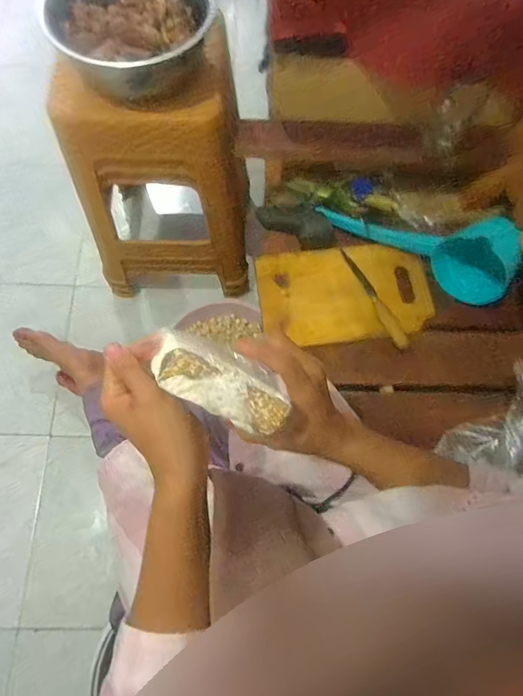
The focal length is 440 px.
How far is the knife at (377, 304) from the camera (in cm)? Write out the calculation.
Edge pixels: (342, 248), (402, 349)
Physical size across the view ≈ 19.9 cm
Apparent size = √((402 - 342)² + (349 - 248)²) = 117 px
Distance from the camera = focal length × physical size / apparent size = 440 × 19.9 / 117 = 74.8 cm
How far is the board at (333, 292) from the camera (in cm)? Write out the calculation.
Edge pixels: (258, 303), (429, 284)
Physical size across the view ≈ 29.9 cm
Apparent size = √((429 - 258)² + (303 - 284)²) = 172 px
Distance from the camera = focal length × physical size / apparent size = 440 × 29.9 / 172 = 76.5 cm
